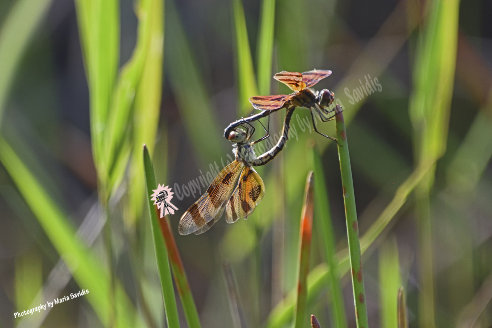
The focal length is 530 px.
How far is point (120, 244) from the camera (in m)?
0.189
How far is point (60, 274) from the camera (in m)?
0.171
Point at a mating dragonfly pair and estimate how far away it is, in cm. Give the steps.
Pixel: (247, 157)
Edges: (188, 233), (321, 71)
Size in pixels = sqrt((321 - 188)^2 + (233 - 71)^2) = 210 px
Physical size: about 5.7 cm
Distance = focal length * physical size / size in pixels = 530 * 5.7 / 210 = 14.4 cm
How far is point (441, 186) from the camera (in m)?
0.217
